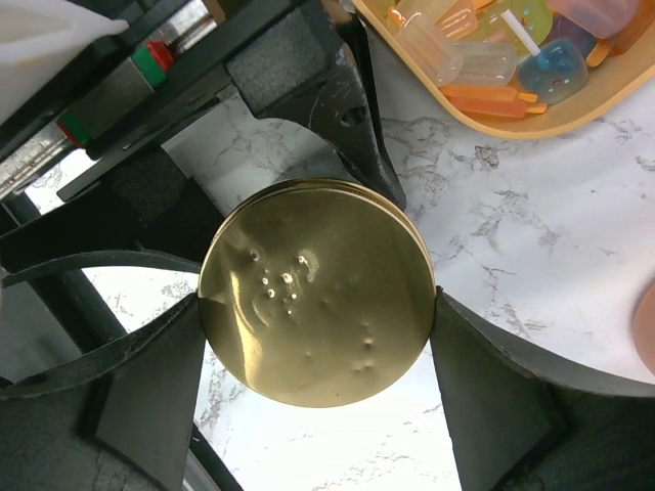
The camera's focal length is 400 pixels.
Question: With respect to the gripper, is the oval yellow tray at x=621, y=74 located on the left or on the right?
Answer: Right, I think.

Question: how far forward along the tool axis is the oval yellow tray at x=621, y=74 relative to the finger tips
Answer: It's 48 millimetres.

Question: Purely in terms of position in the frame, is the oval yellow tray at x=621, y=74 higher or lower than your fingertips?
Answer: The oval yellow tray at x=621, y=74 is higher in the frame.

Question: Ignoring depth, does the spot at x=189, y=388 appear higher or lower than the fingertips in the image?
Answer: In the image, the spot at x=189, y=388 appears lower than the fingertips.

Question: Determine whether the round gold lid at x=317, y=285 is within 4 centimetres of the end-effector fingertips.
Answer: Yes.

